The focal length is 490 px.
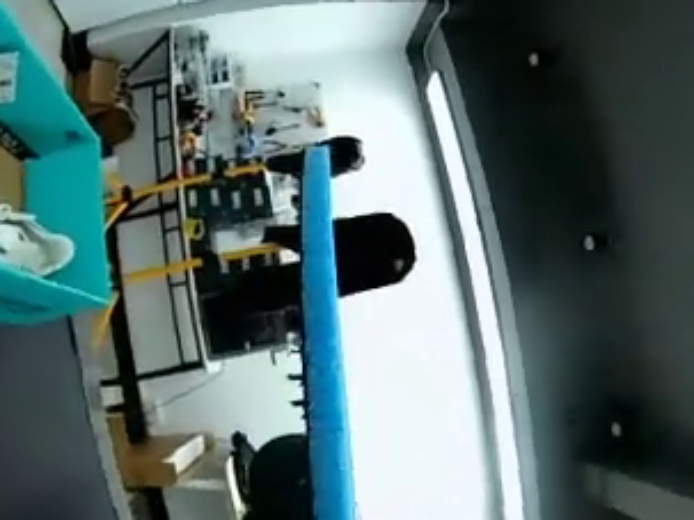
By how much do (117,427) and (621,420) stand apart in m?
3.174

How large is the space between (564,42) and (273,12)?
1979mm

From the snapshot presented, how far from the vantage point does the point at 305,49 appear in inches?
142.88

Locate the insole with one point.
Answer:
(326, 404)

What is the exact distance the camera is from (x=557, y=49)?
300.2 cm

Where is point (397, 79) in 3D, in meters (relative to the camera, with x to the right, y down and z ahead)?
(0.402, -1.518, 3.810)

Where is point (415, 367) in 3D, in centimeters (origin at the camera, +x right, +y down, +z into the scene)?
(48.4, 74.7, 330.9)

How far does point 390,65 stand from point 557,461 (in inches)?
130.85

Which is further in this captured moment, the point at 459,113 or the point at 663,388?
the point at 459,113

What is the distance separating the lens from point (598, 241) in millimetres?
2932

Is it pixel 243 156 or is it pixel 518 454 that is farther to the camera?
pixel 243 156

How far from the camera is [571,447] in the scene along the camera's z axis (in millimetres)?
2949

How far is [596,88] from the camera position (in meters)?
2.712

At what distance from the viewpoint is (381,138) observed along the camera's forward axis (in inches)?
143.73

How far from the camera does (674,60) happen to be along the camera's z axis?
6.560 feet

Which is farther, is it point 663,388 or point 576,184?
point 576,184

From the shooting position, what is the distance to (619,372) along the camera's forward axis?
282.4cm

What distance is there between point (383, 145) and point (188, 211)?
156.9cm
